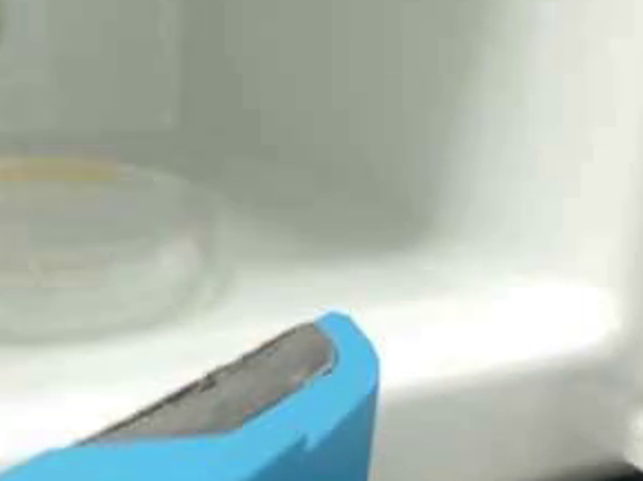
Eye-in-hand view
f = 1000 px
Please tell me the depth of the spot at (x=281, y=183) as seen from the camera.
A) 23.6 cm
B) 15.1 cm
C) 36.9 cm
C
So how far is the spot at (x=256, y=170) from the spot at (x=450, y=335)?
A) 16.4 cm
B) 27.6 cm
A
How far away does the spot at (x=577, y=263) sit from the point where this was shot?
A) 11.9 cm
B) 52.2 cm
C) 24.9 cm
C
